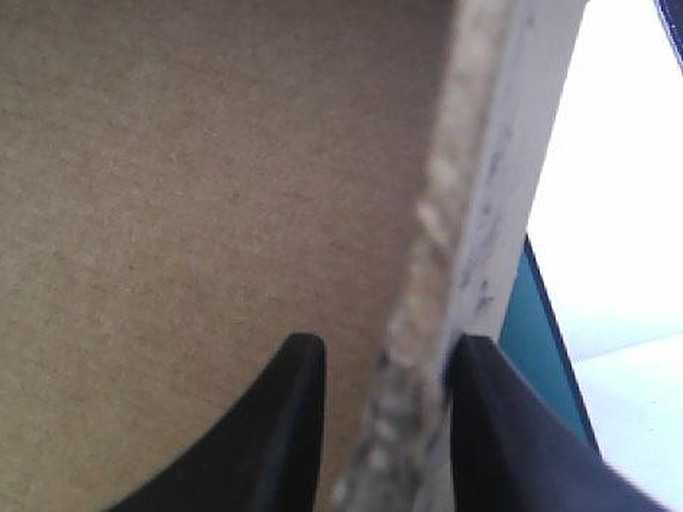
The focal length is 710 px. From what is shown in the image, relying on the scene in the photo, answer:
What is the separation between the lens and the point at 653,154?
32.4cm

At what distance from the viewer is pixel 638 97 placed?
32.7 cm

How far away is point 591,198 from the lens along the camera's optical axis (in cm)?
32.8

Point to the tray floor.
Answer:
(139, 175)

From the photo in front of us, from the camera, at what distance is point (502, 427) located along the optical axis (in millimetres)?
90

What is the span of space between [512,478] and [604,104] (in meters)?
0.288

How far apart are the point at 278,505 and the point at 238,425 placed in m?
0.014

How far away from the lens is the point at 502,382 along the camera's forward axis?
0.102 meters

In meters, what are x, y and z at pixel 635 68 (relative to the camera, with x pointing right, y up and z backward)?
(0.140, 0.089, -0.329)

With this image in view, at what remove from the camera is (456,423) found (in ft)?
0.378

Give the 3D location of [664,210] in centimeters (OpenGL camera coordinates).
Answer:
(14.8, 2.1, -32.1)

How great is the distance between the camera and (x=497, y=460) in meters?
0.088

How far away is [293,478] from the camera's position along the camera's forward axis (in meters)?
0.093

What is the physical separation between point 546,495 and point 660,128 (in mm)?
292
